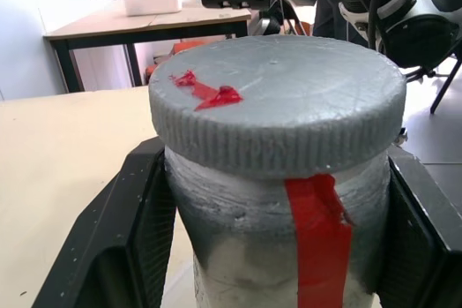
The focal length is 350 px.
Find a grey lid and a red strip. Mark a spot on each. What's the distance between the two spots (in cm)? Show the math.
Grey lid: pixel (273, 98), depth ≈ 6.2 cm
Red strip: pixel (317, 263), depth ≈ 6.5 cm
Gap in the image plane ≈ 3.2 cm
Depth gap = 6.5 - 6.2 = 0.3 cm
Straight-line distance = √(gap in the image plane² + depth gap²) = √(3.2² + 0.3²) = 3.2 cm
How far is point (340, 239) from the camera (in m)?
0.064
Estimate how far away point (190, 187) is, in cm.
6.8
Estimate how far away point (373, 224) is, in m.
0.068
